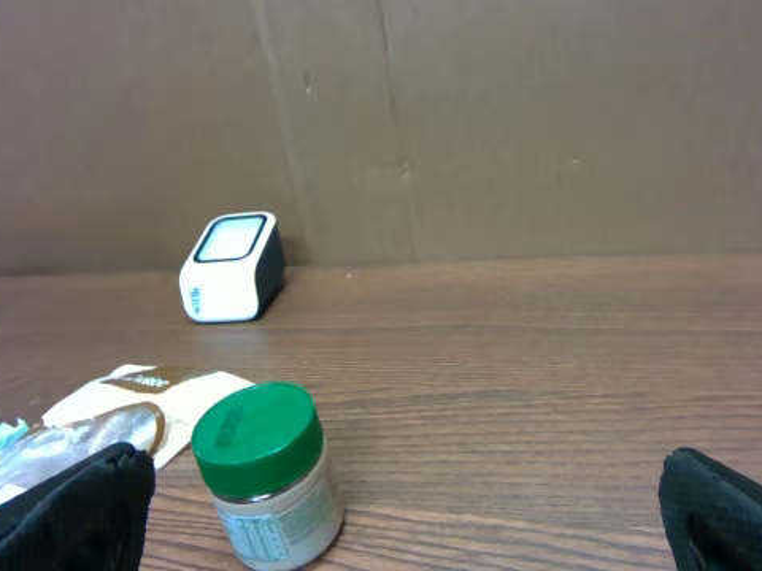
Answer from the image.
Input: Can you estimate how wide the green lid actually is? (in mm) Format: JSON
Output: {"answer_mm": 61}
